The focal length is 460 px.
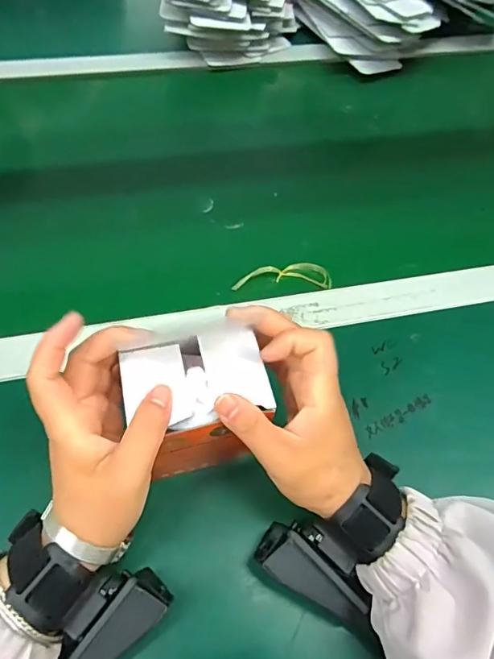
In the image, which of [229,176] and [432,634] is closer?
[432,634]

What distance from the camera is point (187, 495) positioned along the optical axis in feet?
1.106

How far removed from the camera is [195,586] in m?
0.315

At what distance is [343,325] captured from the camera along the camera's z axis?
1.391 feet

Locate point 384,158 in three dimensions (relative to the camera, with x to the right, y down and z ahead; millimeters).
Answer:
(185, -230, 617)

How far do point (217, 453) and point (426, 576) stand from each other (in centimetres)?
15.8

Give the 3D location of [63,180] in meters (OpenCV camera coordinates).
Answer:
(-0.199, -0.162, 0.499)

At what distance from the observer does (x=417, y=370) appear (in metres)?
0.410

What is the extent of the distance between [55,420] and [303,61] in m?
0.642

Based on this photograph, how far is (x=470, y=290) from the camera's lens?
1.508 feet

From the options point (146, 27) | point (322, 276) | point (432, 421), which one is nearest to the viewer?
point (432, 421)

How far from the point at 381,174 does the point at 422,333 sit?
0.898ft

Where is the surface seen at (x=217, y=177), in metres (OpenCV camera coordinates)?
(-0.033, -0.171, 0.518)

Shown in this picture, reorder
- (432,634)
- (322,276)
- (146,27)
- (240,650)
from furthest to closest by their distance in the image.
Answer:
(146,27) > (322,276) > (240,650) > (432,634)

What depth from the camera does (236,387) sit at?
0.912 feet

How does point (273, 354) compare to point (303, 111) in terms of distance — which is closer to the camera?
point (273, 354)

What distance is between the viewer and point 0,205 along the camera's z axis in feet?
1.594

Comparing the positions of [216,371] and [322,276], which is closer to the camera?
[216,371]

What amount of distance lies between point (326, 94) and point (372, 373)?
435mm

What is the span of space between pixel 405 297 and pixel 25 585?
376mm

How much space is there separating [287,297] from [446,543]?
24.9 centimetres

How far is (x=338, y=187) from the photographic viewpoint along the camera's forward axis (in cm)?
55.6

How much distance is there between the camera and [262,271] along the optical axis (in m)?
0.449
